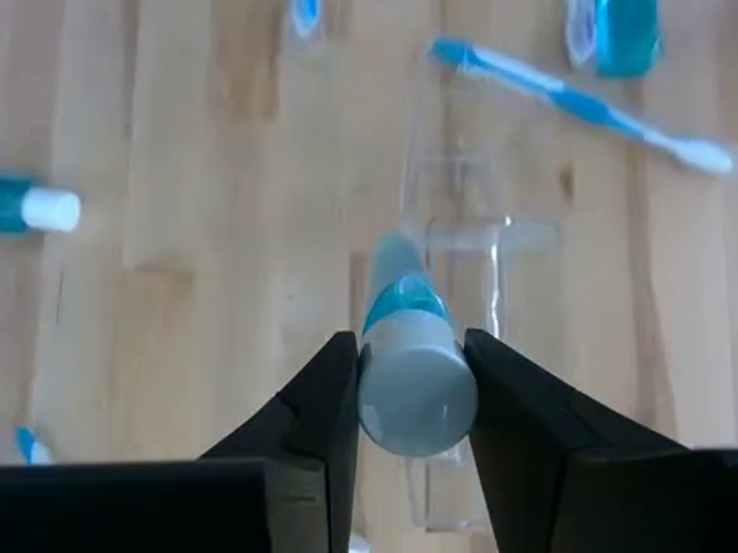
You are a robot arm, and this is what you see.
**Question:** How far is the surface at column 651, row 394 from where the picture was taken?
Options: 51.1 centimetres | 28.2 centimetres | 15.6 centimetres
**Answer:** 28.2 centimetres

**Question:** camera to the surface at column 478, row 386 distance pls
Options: 2.6 centimetres | 8.9 centimetres | 4.8 centimetres
**Answer:** 8.9 centimetres

**Question:** Check if the surface at column 425, row 387 is closer to camera than the surface at column 294, row 112.
Options: No | Yes
**Answer:** Yes

